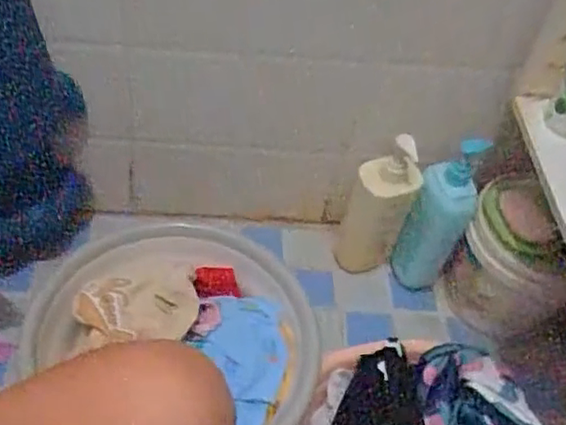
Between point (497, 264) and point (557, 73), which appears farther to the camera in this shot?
point (497, 264)

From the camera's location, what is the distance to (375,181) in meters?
0.902

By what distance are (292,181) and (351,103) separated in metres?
0.184

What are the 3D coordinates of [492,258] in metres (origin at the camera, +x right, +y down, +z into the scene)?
(0.293, 0.066, 0.915)

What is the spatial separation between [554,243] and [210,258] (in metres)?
0.452

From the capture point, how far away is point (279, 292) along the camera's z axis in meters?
0.823

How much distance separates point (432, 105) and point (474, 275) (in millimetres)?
263

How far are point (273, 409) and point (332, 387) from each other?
0.078m

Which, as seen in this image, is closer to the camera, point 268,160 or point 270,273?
point 270,273

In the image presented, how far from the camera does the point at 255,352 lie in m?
0.795

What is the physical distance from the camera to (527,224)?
865 mm

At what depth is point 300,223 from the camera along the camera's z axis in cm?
105.6

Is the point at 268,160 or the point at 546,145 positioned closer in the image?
the point at 546,145

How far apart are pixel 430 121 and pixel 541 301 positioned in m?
0.289

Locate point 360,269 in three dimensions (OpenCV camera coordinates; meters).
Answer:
(0.126, 0.093, 1.037)

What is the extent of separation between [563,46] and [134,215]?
62.5cm

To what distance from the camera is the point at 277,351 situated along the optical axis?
795 millimetres

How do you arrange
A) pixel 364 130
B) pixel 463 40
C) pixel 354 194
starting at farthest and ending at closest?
pixel 354 194, pixel 364 130, pixel 463 40

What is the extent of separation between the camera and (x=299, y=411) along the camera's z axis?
2.548ft

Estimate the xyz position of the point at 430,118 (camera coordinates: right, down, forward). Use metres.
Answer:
(0.192, -0.122, 0.856)

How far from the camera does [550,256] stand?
862 millimetres

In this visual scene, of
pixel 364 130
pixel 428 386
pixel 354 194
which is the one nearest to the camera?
pixel 428 386

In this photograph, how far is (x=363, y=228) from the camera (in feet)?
3.328
